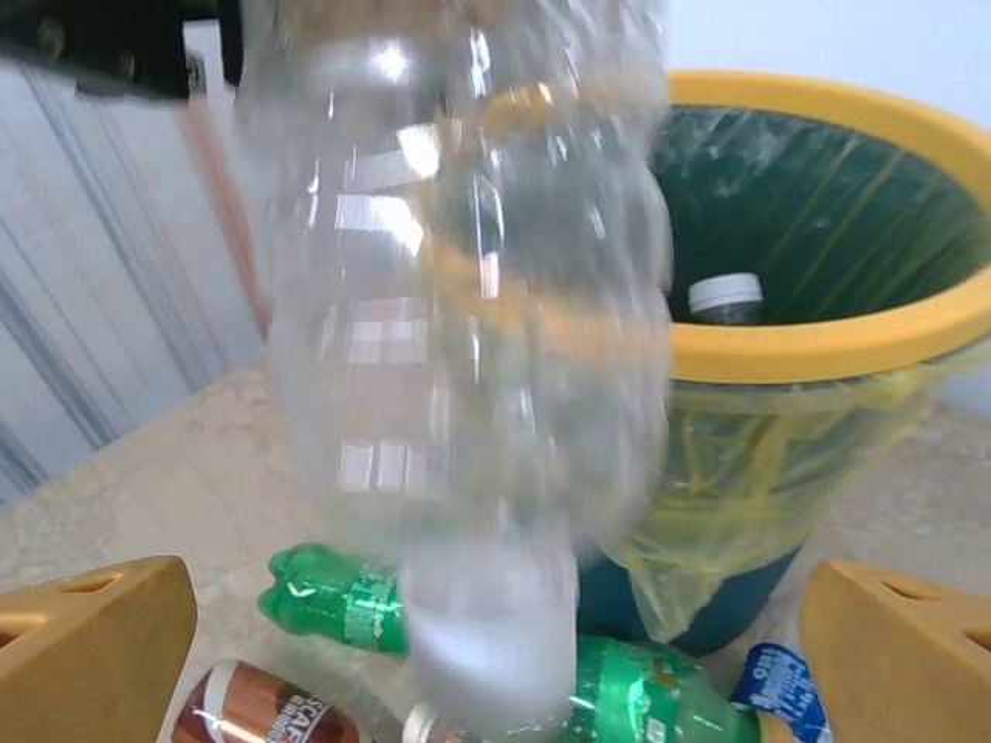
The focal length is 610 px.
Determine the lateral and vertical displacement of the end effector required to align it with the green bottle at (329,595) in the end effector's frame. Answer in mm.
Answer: left by 111 mm, down by 241 mm
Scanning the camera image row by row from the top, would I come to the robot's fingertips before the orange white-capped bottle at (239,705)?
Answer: yes
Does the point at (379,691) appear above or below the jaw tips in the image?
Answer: below
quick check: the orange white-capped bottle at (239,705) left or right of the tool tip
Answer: left
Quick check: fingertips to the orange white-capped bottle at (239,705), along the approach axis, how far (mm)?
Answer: roughly 151 mm
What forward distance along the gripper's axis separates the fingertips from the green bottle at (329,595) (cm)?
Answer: roughly 22.0 cm
